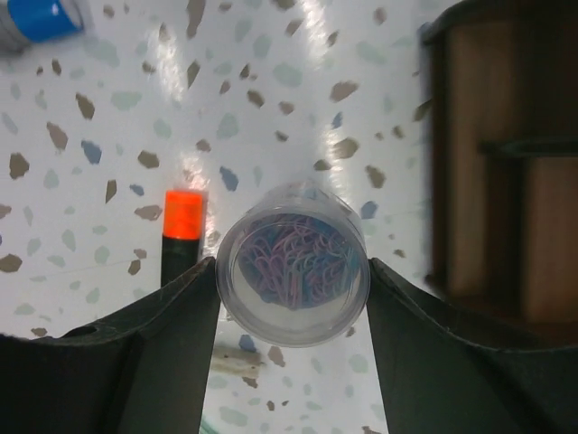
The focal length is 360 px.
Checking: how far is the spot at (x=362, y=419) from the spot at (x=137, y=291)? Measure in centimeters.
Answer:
About 22.0 centimeters.
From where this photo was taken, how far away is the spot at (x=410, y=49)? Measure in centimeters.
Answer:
About 24.8 centimeters.
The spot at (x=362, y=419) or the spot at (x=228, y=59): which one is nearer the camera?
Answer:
The spot at (x=228, y=59).
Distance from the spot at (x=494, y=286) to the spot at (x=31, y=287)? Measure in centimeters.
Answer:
About 34.6 centimeters.
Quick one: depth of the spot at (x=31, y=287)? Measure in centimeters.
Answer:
About 28.0 centimeters.
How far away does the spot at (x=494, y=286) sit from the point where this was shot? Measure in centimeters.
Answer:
About 23.3 centimeters.
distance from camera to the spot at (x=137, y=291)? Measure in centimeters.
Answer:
About 28.2 centimeters.
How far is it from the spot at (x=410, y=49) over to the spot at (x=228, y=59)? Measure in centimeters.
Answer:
About 12.9 centimeters.
